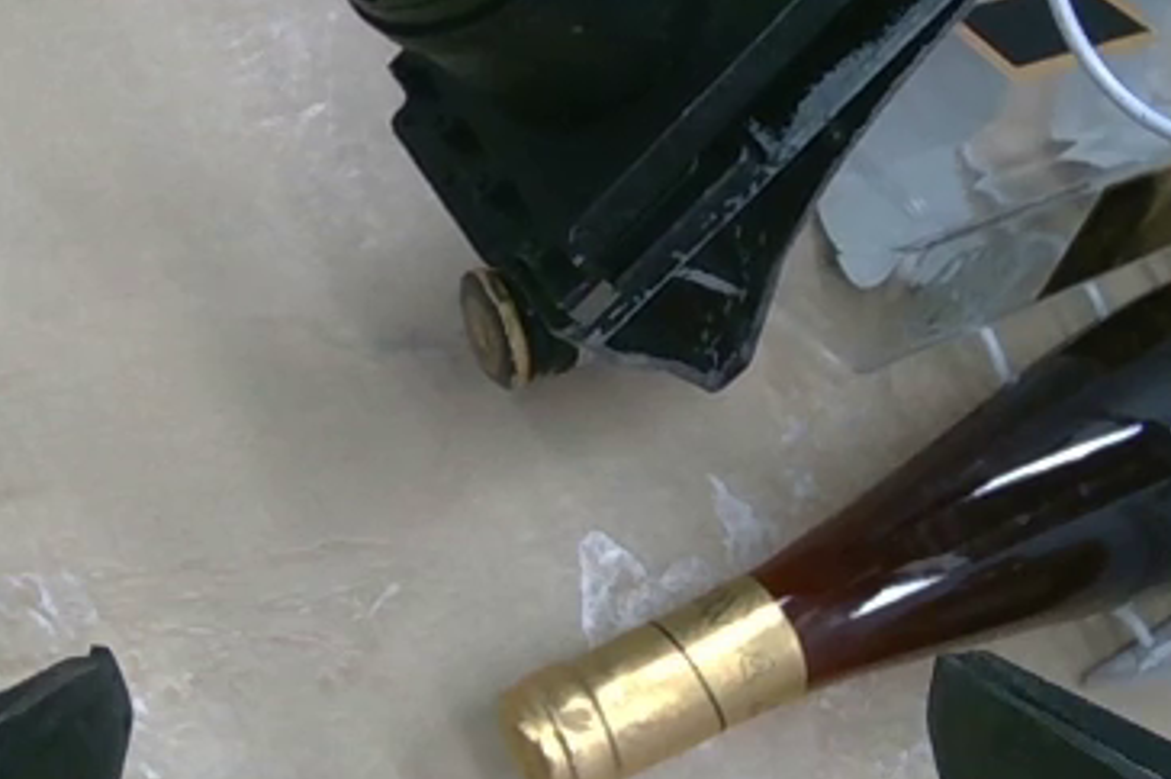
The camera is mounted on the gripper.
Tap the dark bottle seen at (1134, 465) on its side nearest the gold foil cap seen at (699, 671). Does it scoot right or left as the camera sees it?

Right

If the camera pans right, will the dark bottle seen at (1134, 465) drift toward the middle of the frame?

Yes

